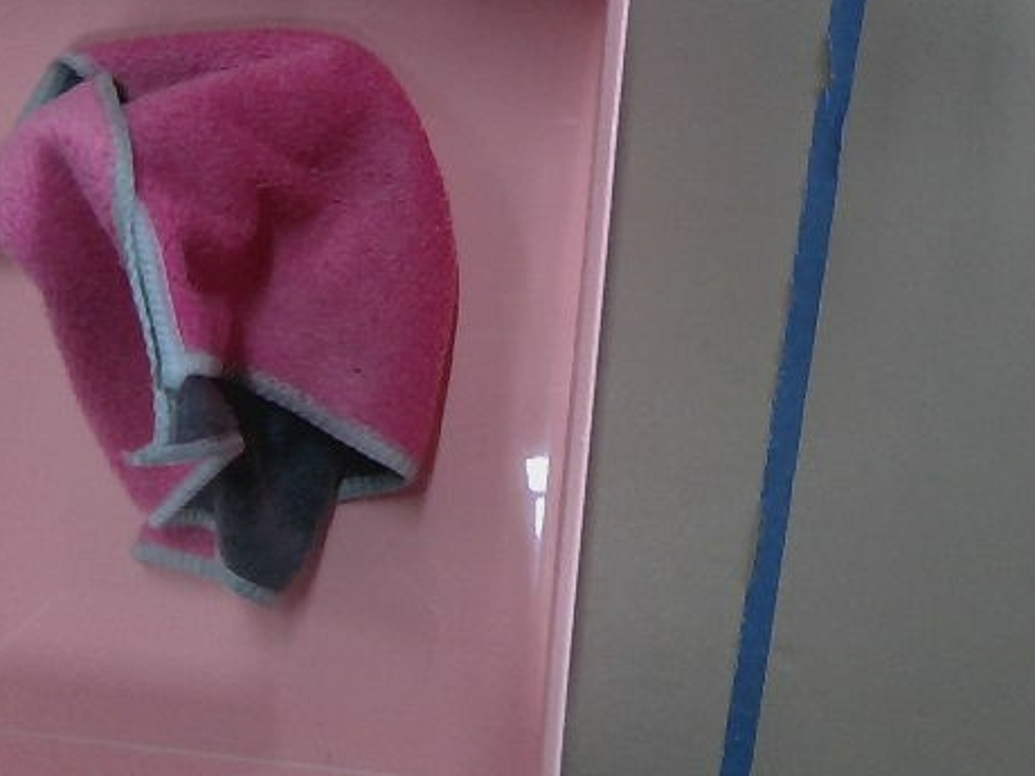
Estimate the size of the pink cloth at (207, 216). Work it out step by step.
Real size ≈ 16.3 cm
Endpoints: (105, 43), (371, 494)
Apparent size = sqrt((371 - 105)^2 + (494 - 43)^2) = 524 px
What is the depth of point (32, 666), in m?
0.352
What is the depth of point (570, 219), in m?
0.332
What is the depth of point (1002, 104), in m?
0.325
